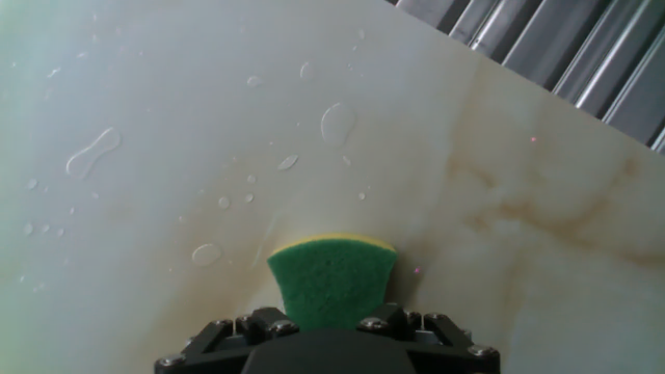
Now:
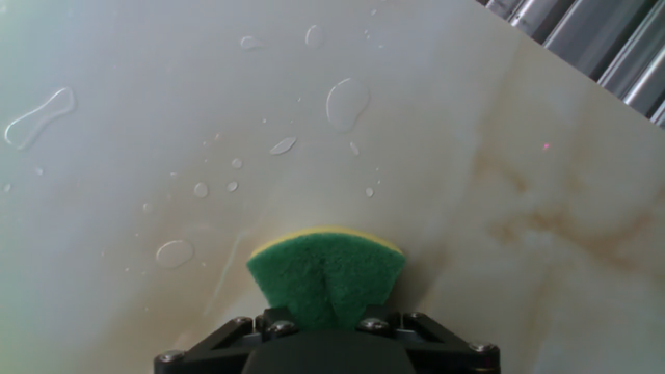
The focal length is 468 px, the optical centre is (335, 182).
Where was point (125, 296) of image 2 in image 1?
[168, 292]
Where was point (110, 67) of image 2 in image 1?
[146, 108]
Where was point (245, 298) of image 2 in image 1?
[266, 288]
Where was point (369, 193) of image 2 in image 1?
[361, 197]
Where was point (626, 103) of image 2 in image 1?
[577, 107]
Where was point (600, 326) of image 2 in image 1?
[567, 299]
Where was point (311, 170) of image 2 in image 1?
[311, 181]
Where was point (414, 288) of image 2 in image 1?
[404, 274]
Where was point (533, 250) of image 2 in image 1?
[504, 237]
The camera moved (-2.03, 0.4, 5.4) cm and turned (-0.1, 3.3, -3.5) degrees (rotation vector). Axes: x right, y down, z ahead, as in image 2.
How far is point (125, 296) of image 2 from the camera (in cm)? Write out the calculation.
Same point in image 1: (168, 292)
Lens distortion: small
Corrected for the turn = (168, 292) rotated by (0.1, -3.3, 3.5) degrees = (130, 282)
Shift in y = 282 - 296 = -14 px
Pixels from centre = 282 - 182 = 100 px
Depth = (focal length × move down - pixels from centre × move ahead) / shift = (468 × 0.4 - 100 × 5.4) / (-14) = (187.2 - 540) / (-14) = -352.8 / (-14) = 25.2 cm
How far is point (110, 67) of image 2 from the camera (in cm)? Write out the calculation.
Same point in image 1: (146, 108)
Lens distortion: small
Corrected for the turn = (146, 108) rotated by (0.1, -3.3, 3.5) degrees = (119, 93)
Shift in y = 93 - 67 = 26 px
Pixels from centre = 93 - 182 = -89 px
Depth = (focal length × move down - pixels from centre × move ahead) / shift = (468 × 0.4 - (-89) × 5.4) / 26 = (187.2 - (-480.6)) / 26 = 667.8 / 26 = 25.7 cm
